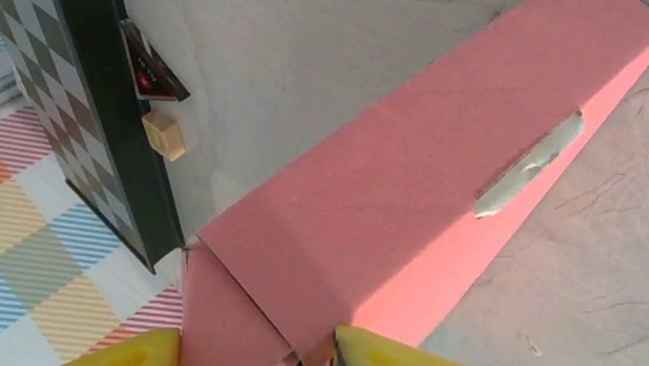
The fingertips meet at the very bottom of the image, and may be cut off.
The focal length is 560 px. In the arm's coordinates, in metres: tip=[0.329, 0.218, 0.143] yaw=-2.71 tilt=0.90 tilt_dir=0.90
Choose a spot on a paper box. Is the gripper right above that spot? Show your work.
Paper box: pixel (370, 235)
Where the gripper would land: (262, 352)
Error right in the picture: about -0.001 m
Error up in the picture: about 0.005 m
Picture right, in the arm's axes = (cos(yaw), sin(yaw)) = (cos(-2.71), sin(-2.71)) = (-0.908, -0.418)
Picture up, in the arm's axes = (-sin(yaw), cos(yaw)) = (0.418, -0.908)
Move = error right * picture right + error up * picture up = -0.001 * (-0.908, -0.418) + 0.005 * (0.418, -0.908) = (0.003, -0.004) m
New position = tip + move = (0.329, 0.218) + (0.003, -0.004) = (0.332, 0.214) m
Length of the move = sqrt(0.003^2 + (-0.004)^2) = 0.005 m
Lined up (within 0.02 m)? 0.005 < 0.02, so yes
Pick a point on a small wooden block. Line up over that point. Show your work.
Small wooden block: pixel (164, 136)
Where the gripper would land: (262, 352)
Error right in the picture: about -0.234 m
Error up in the picture: about -0.208 m (as if seen from straight overhead; perspective puts the point's pixel above the landing spot)
Picture right, in the arm's axes = (cos(yaw), sin(yaw)) = (cos(-2.71), sin(-2.71)) = (-0.908, -0.418)
Picture up, in the arm's axes = (-sin(yaw), cos(yaw)) = (0.418, -0.908)
Move = error right * picture right + error up * picture up = -0.234 * (-0.908, -0.418) + (-0.208) * (0.418, -0.908) = (0.126, 0.287) m
New position = tip + move = (0.329, 0.218) + (0.126, 0.287) = (0.455, 0.505) m
Length of the move = sqrt(0.126^2 + 0.287^2) = 0.313 m
Lined up already (within 0.02 m)? 0.313 >= 0.02, so no
